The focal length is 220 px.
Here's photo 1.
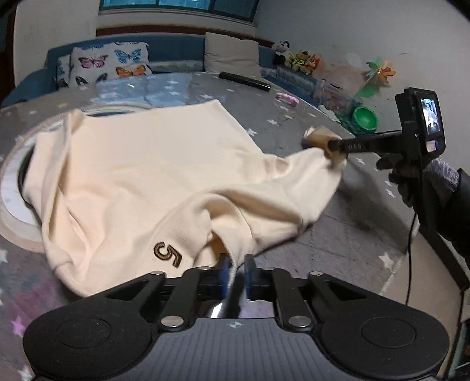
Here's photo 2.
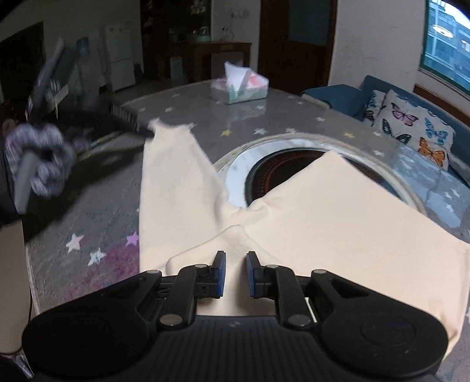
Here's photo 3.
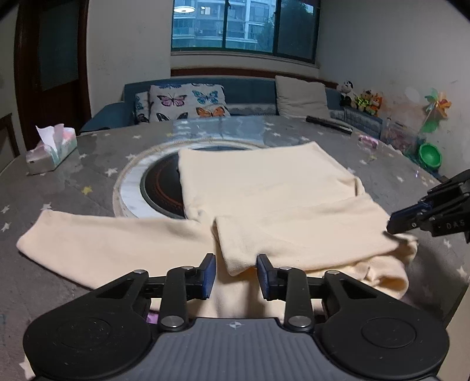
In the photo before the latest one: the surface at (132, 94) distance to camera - 3.06 metres.
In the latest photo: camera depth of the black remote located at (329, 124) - 0.65 metres.
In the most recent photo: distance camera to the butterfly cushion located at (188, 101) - 1.45 metres.
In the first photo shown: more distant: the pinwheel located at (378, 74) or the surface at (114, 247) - The pinwheel located at (378, 74).
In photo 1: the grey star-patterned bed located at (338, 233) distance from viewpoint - 0.24 metres.
